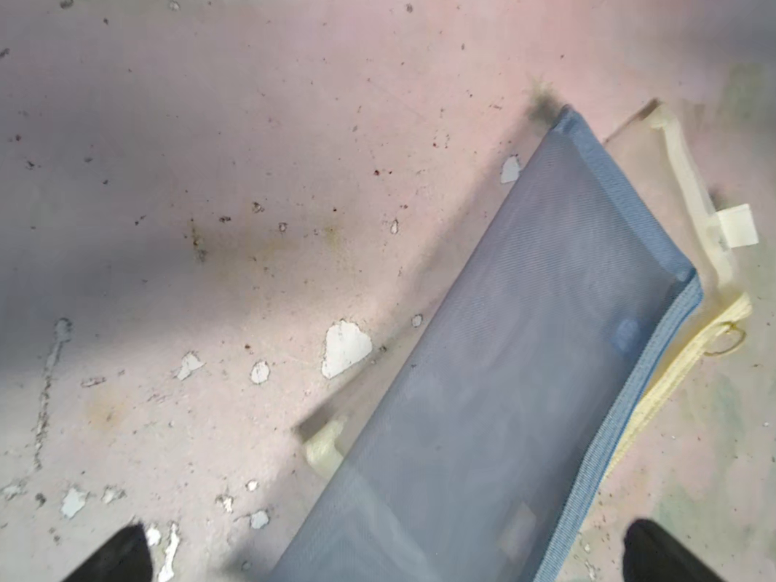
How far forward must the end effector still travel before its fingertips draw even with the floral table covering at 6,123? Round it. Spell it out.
eight centimetres
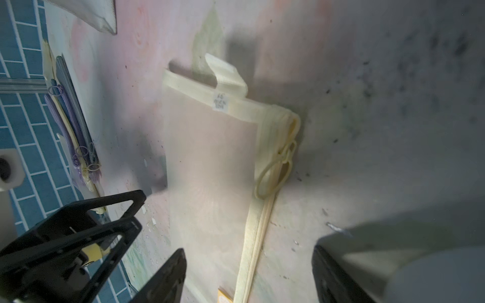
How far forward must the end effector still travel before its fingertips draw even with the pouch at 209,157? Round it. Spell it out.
six centimetres
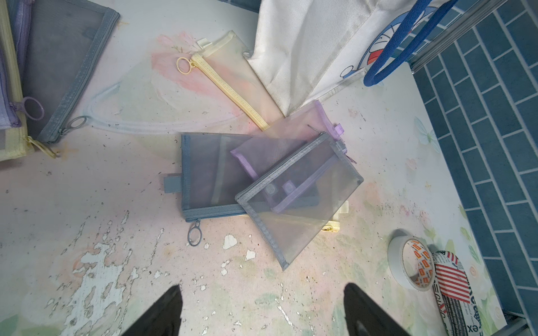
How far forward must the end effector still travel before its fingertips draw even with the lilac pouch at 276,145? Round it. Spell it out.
twenty-six centimetres
